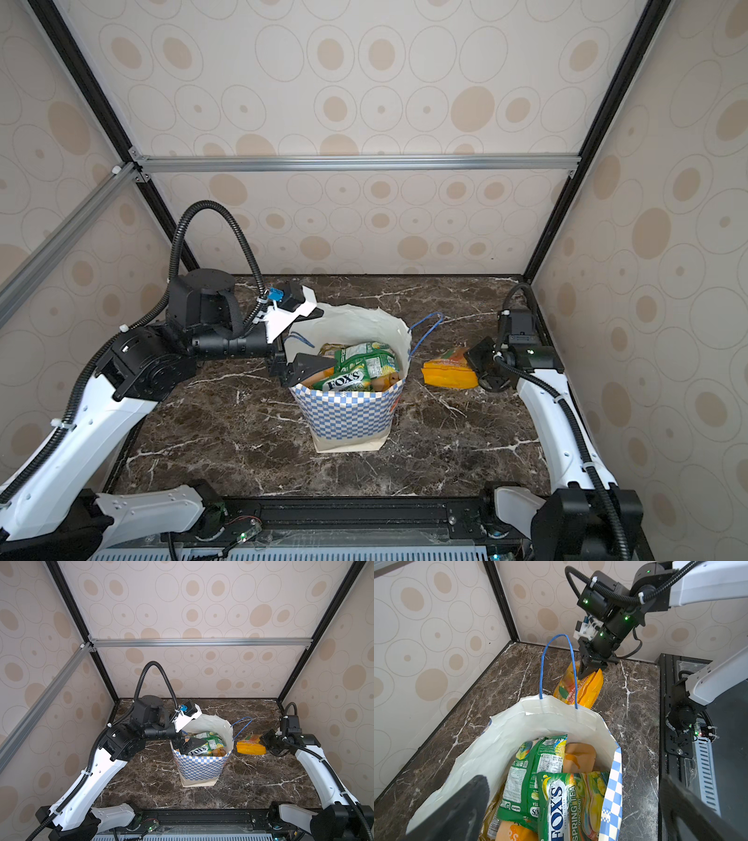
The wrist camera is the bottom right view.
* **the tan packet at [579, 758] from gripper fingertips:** 11.5 in
